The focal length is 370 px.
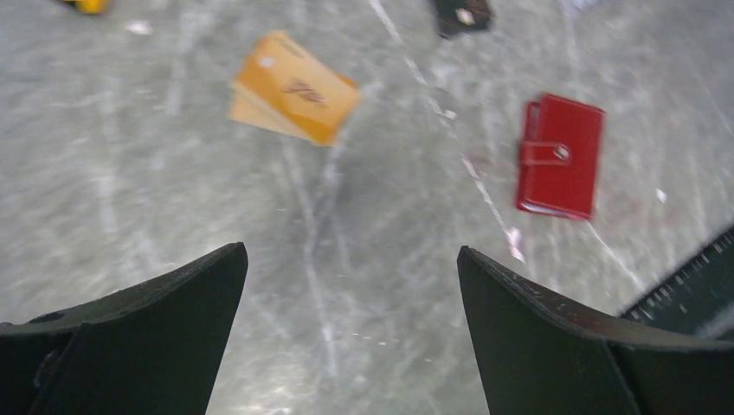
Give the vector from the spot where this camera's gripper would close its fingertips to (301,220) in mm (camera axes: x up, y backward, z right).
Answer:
(9, -157, -46)

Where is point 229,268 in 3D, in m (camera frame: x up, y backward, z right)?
(-0.021, -0.132, -0.048)

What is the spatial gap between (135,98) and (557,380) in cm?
32.1

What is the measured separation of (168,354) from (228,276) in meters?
0.040

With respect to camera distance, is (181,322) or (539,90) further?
(539,90)

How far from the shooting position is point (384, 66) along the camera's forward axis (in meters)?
0.324

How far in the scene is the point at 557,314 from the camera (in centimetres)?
8.1

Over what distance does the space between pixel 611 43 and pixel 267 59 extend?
0.340m

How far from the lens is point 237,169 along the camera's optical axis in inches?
11.67

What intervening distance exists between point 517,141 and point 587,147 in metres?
0.064

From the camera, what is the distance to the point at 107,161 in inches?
10.90

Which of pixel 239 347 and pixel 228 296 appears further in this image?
pixel 239 347

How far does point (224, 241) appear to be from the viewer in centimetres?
29.3

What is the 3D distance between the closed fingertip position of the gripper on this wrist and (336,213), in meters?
0.165

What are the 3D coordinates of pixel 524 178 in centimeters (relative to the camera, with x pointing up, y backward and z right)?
(2.8, -33.7, 14.3)

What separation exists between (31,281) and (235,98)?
0.647 feet

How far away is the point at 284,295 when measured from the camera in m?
0.302

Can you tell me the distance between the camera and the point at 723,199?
400 millimetres

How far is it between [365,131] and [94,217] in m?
0.218

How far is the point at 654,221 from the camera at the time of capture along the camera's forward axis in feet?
1.249

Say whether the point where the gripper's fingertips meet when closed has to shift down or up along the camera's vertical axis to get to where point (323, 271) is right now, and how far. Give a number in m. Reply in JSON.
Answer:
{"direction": "down", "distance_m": 0.033}

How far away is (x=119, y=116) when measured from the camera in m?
0.279

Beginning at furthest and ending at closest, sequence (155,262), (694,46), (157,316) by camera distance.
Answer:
(694,46) → (155,262) → (157,316)

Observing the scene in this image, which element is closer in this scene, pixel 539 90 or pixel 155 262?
pixel 155 262

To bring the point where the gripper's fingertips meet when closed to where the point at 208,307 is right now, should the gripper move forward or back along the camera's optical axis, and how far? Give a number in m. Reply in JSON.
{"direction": "back", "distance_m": 0.035}

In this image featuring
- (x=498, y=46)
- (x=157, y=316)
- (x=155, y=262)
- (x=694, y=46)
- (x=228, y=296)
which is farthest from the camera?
(x=694, y=46)

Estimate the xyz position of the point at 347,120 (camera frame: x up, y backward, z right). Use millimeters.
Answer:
(75, -316, -16)
